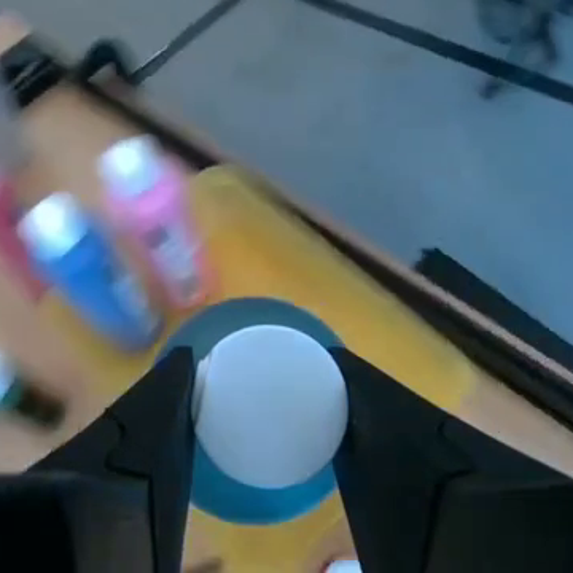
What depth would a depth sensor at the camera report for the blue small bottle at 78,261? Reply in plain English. The blue small bottle at 78,261 sits about 310 mm away.
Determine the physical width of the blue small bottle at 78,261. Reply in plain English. It's about 42 mm across.
